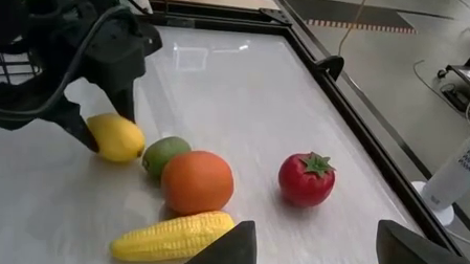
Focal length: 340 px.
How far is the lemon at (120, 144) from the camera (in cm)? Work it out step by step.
Actual size ~ 5.8 cm
Edges: (108, 113), (127, 162)
Size in the image = sqrt((127 - 108)**2 + (162 - 113)**2) = 53 px
Distance from the camera = focal length * actual size / size in the image = 340 * 5.8 / 53 = 37.2 cm
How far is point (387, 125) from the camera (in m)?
2.358
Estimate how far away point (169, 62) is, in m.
0.580
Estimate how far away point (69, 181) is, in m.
0.378
